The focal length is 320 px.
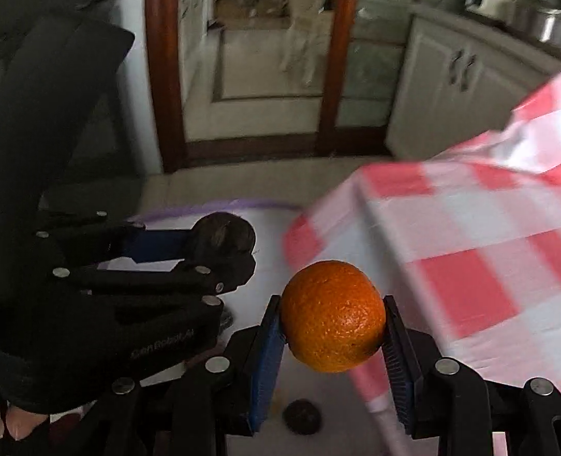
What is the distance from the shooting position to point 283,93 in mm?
2102

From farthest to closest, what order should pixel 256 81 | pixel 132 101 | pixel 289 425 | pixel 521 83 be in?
pixel 256 81 > pixel 132 101 > pixel 521 83 > pixel 289 425

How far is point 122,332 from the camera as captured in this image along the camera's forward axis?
8.0 cm

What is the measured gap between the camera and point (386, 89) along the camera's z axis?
1.417 metres

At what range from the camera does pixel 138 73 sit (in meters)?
1.067

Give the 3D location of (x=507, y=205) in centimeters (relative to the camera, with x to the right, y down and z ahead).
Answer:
(19.0, -1.9, 21.9)

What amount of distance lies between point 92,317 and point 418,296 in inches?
6.10

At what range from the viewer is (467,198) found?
22.2 centimetres

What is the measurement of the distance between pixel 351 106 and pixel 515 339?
150.5cm

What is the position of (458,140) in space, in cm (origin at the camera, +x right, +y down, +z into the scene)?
(57.9, -29.5, 90.3)

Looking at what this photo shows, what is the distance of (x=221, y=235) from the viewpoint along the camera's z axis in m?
0.179

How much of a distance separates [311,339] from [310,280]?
0.020 m

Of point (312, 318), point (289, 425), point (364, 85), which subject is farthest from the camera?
point (364, 85)

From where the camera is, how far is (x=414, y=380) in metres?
0.067

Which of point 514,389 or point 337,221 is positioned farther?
point 337,221

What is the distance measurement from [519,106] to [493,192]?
10.4 cm

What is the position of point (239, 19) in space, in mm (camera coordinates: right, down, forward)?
(-710, -3008, 3909)

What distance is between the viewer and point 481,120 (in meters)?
0.776

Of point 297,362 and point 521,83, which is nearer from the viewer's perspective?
point 297,362

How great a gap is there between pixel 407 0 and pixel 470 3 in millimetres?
300

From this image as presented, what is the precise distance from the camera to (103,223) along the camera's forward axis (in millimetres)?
156

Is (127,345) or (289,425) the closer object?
(127,345)

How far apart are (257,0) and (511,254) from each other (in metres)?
5.118
